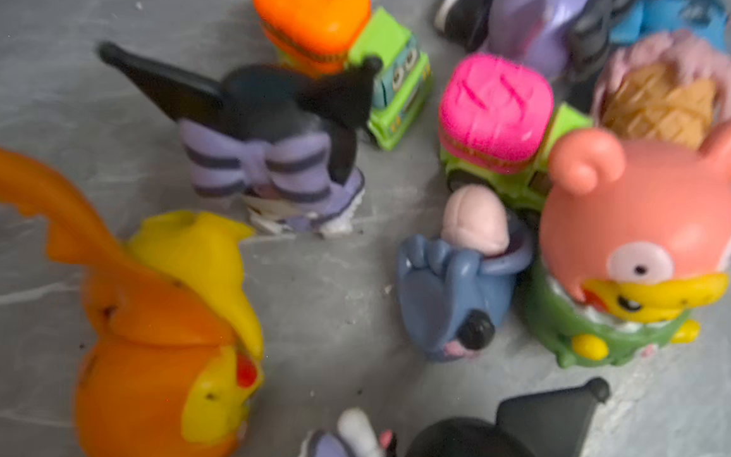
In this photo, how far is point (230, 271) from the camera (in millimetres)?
100

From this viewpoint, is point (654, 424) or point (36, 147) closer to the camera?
point (654, 424)

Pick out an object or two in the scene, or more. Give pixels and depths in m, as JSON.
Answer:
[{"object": "pink bear", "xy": [644, 214], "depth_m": 0.076}, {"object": "grey-blue donkey", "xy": [454, 286], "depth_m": 0.099}, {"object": "pink-topped block", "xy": [492, 105], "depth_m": 0.110}, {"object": "orange spiky creature", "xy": [158, 353], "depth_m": 0.094}, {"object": "orange-topped block", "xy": [322, 4], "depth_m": 0.117}]

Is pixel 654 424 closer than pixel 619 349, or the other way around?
pixel 619 349

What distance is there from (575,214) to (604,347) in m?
0.033

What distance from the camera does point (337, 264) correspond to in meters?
0.135

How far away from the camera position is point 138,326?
0.095 m

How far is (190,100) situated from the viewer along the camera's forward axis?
0.318 ft

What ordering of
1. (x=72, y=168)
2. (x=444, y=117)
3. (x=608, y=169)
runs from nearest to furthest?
1. (x=608, y=169)
2. (x=444, y=117)
3. (x=72, y=168)

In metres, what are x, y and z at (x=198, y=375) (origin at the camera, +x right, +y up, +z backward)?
(-0.034, -0.029, -0.094)

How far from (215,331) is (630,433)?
0.121 m

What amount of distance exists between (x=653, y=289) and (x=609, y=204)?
0.70 inches

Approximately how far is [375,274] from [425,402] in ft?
0.129

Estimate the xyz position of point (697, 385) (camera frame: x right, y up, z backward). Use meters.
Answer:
(0.106, -0.047, -0.120)

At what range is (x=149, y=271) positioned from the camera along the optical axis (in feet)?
0.307

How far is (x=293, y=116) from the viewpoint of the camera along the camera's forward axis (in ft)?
0.316

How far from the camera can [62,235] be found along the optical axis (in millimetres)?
94

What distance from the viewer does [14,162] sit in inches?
3.53
